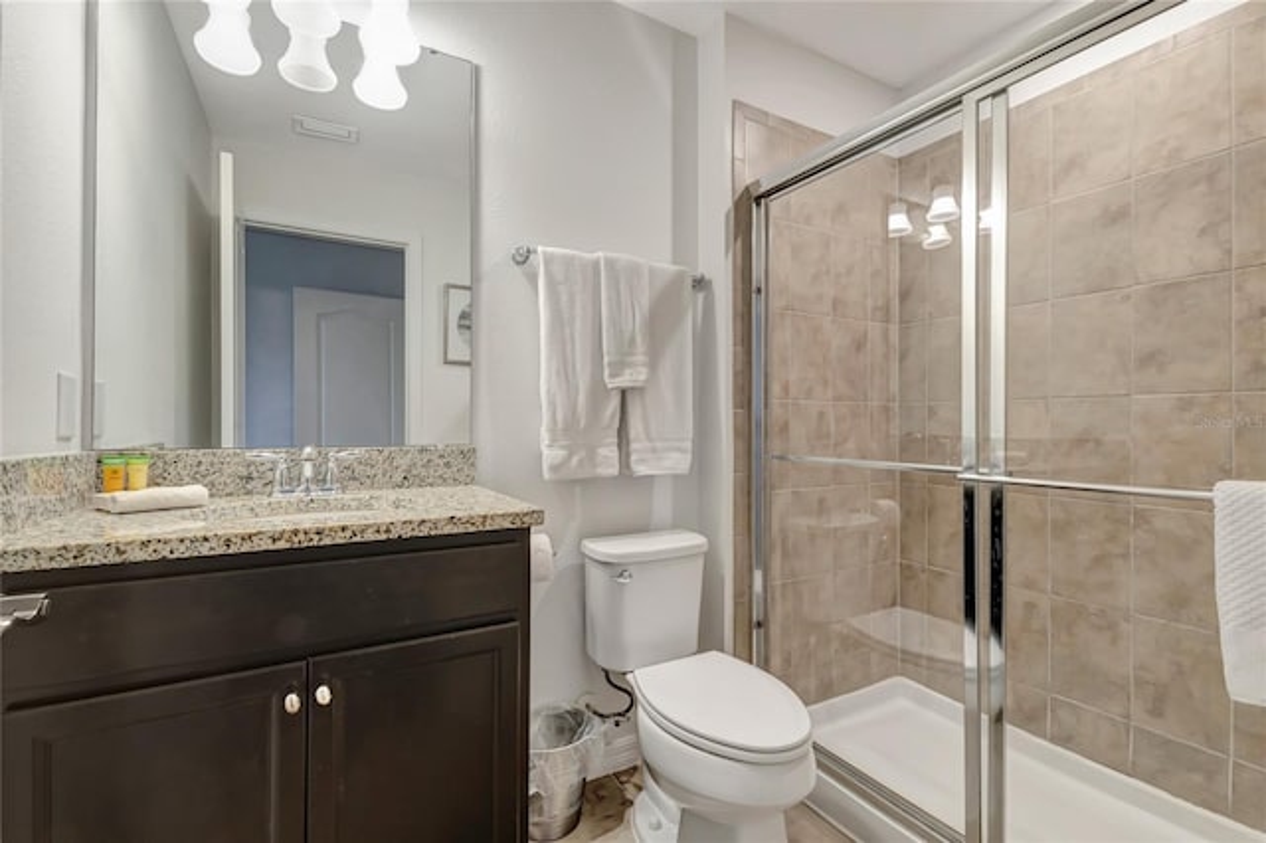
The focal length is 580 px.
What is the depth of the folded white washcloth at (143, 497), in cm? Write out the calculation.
Endpoints: (92, 505), (210, 493)
Actual span ≈ 23.8 cm
Span in pixels = √((210 − 92)² + (505 − 493)²) = 119 px
Distance = focal length × actual span ÷ span in pixels = 580 × 23.8 ÷ 119 = 116.0 cm
